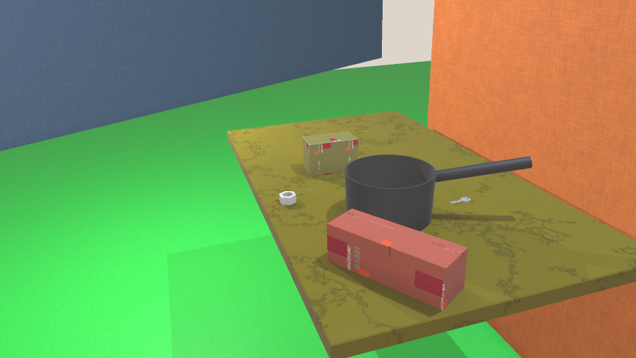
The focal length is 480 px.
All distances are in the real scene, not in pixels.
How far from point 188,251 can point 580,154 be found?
148.9 cm

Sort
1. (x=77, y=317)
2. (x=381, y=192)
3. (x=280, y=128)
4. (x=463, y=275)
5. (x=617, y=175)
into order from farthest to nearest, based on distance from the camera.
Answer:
(x=77, y=317) > (x=280, y=128) > (x=617, y=175) > (x=381, y=192) > (x=463, y=275)

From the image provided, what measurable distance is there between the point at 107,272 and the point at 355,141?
4.104ft

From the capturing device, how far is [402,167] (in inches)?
38.65

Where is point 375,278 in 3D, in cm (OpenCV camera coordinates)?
(8.9, 15.2, 74.0)

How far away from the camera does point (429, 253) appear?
0.681 m

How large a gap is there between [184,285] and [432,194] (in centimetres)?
119.0

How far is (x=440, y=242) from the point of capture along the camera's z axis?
70.8 centimetres

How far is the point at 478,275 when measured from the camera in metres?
0.748

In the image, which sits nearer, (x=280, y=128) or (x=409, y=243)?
(x=409, y=243)

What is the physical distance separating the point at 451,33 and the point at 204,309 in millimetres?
1208

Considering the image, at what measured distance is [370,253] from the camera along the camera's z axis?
731 mm

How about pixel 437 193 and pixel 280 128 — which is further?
pixel 280 128

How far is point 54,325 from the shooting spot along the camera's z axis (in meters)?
1.589

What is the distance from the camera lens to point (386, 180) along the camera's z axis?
100.1 centimetres

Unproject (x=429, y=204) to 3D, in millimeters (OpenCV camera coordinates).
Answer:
(204, 46, 879)

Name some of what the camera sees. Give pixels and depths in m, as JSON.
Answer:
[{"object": "box", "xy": [398, 257], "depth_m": 0.696}, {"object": "pot", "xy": [405, 175], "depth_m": 0.983}, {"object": "nut", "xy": [287, 197], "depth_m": 0.991}]

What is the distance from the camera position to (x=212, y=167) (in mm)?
2848
